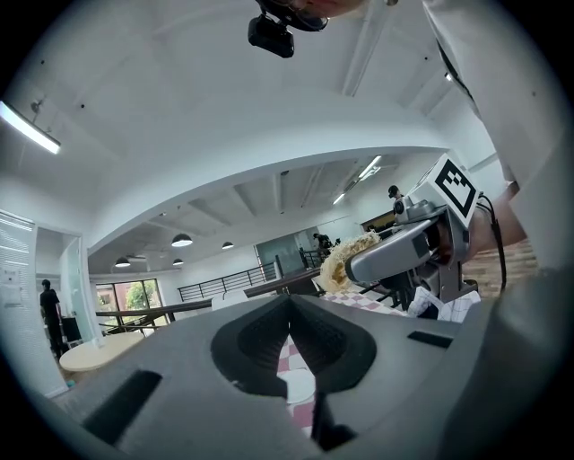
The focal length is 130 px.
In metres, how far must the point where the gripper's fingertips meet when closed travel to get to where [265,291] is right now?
1.215

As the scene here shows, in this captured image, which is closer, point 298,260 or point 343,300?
point 343,300

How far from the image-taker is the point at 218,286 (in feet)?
20.493

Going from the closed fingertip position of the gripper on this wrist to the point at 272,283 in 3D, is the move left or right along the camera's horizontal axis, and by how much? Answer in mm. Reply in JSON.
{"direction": "left", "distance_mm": 146}

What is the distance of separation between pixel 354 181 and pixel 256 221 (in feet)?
16.410

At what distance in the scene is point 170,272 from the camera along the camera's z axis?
17.800 feet

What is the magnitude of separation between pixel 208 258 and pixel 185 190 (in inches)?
242.99

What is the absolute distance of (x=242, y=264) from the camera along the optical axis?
6.601 m

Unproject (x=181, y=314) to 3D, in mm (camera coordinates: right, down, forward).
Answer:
(-5061, 4125, 4883)

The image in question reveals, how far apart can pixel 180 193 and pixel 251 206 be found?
467.7 centimetres

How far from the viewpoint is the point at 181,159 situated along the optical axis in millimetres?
1368

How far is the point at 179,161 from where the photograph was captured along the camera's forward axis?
1363 millimetres

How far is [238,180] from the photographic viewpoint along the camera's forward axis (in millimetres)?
1436

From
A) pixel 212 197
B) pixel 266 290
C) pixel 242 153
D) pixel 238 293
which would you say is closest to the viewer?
pixel 238 293

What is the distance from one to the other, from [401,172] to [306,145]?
517.0cm

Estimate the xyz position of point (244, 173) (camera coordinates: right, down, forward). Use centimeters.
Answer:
(-46.3, -59.3, 138.1)

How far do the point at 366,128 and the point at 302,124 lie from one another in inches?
38.75

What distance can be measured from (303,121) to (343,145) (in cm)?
60.1

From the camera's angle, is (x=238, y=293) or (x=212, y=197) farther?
(x=212, y=197)

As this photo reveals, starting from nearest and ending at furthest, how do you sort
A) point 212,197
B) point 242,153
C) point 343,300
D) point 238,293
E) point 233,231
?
point 238,293
point 343,300
point 242,153
point 212,197
point 233,231

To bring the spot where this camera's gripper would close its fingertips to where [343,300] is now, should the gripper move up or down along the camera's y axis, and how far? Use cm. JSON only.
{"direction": "down", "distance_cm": 48.7}

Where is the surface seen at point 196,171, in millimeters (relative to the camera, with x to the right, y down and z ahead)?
(-1043, -662, 1333)

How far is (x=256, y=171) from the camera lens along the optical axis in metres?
1.397

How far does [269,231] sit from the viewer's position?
701.3 cm

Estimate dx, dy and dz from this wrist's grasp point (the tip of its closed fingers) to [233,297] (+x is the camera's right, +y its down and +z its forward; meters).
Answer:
(-0.228, 0.234, 0.393)

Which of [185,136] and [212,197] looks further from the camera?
[212,197]

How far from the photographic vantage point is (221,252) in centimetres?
641.2
